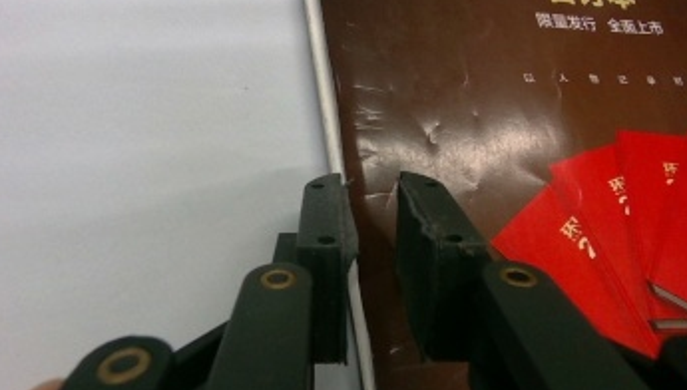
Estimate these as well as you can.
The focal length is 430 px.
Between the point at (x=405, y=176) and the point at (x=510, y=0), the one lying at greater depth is the point at (x=510, y=0).
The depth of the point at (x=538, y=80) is 5.2 in.
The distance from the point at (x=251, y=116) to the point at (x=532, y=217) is 3.1 in.
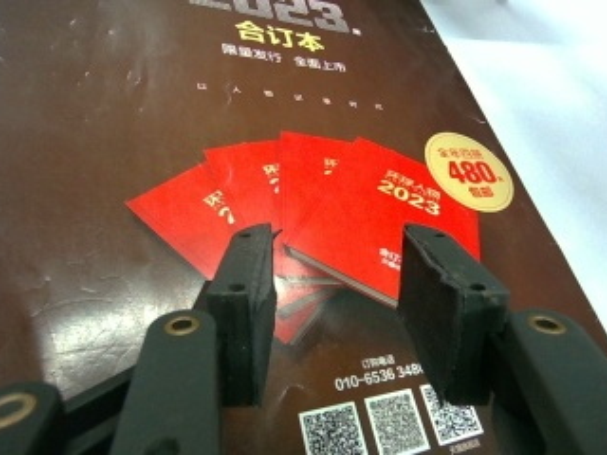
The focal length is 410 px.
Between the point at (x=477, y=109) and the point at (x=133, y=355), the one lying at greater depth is the point at (x=477, y=109).
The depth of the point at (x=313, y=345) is 4.6 in.
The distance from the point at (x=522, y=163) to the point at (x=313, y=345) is 5.9 in.
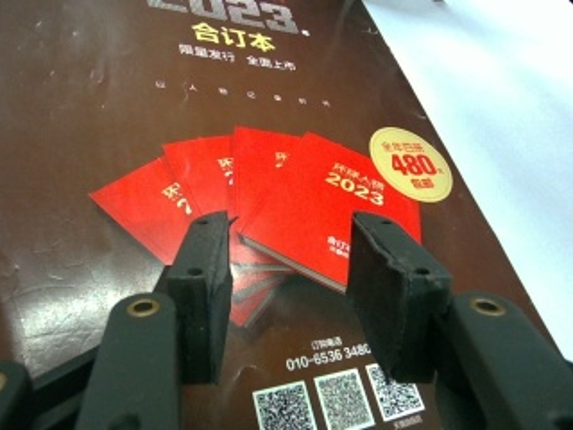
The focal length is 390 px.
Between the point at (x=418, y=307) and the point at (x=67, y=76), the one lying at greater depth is the point at (x=67, y=76).
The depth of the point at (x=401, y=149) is 7.5 in.
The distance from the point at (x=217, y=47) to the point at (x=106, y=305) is 4.9 in.
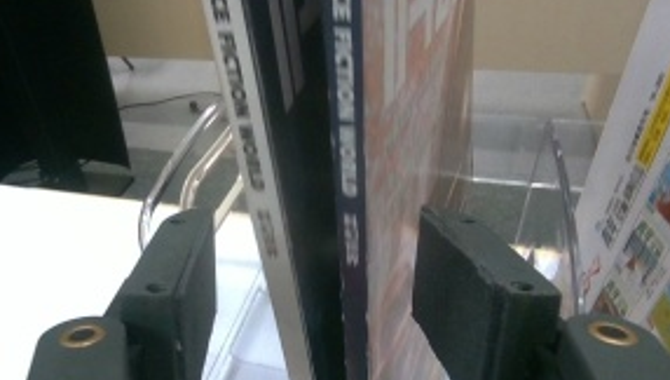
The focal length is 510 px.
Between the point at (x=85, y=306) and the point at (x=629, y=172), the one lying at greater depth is the point at (x=85, y=306).
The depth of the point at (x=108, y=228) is 16.0 in.
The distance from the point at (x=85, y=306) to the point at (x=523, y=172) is 11.6 in.
